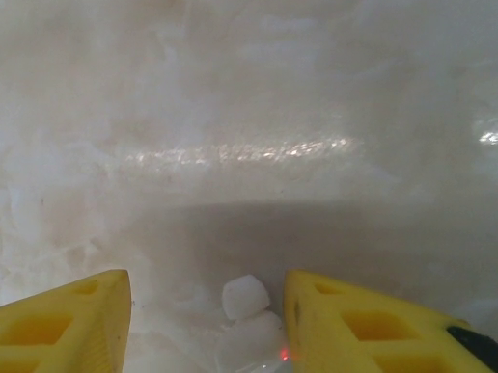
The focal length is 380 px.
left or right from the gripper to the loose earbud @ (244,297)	right
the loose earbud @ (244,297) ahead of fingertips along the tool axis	6 millimeters
